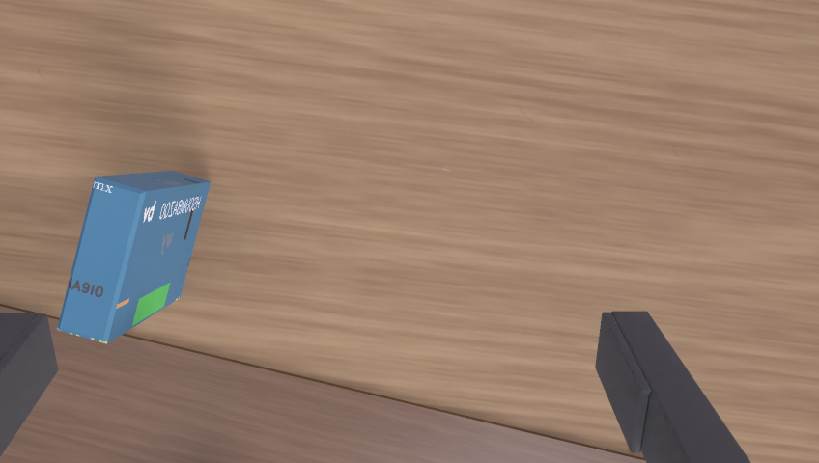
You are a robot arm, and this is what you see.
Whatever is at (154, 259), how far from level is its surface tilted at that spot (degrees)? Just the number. 90
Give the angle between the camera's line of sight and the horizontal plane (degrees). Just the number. 84
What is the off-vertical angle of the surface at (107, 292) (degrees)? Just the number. 90
